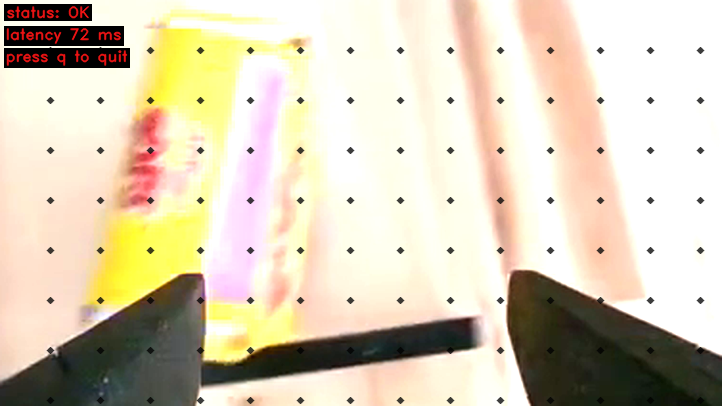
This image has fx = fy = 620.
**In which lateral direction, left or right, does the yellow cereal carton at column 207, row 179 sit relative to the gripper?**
left

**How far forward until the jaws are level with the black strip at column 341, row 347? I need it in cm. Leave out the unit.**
8.8

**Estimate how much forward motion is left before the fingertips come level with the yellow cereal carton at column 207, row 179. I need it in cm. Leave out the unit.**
3.1

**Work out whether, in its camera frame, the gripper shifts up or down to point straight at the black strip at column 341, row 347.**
down

